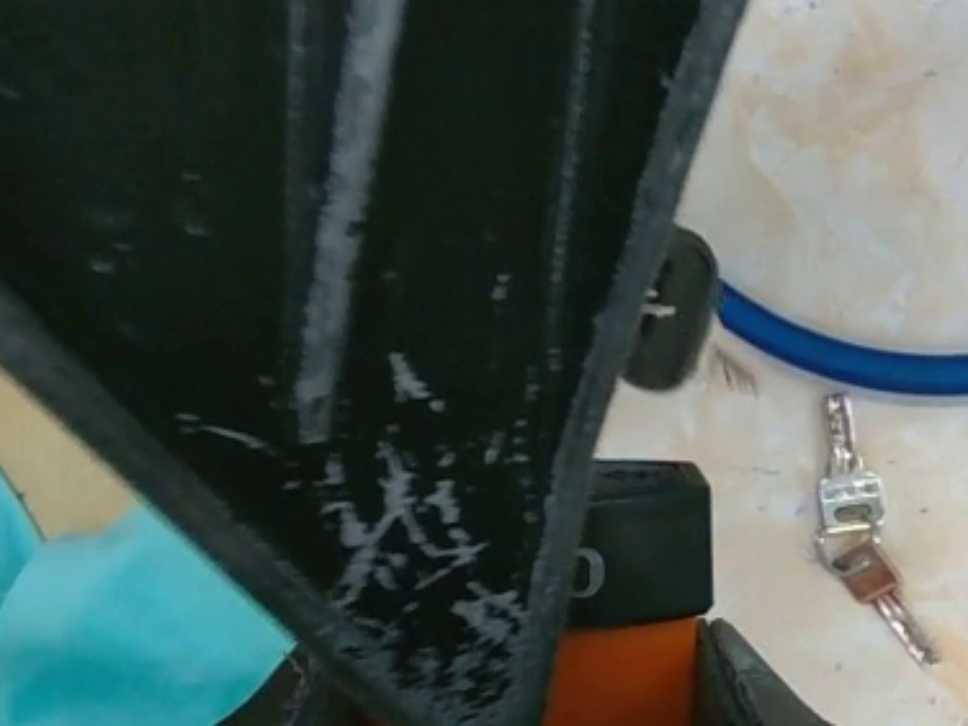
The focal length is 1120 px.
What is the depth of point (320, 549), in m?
0.081
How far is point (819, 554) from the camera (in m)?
0.336
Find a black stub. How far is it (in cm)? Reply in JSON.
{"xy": [642, 575], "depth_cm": 12.9}
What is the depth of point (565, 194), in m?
0.075
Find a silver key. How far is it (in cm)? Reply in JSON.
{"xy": [856, 505], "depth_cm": 32.9}
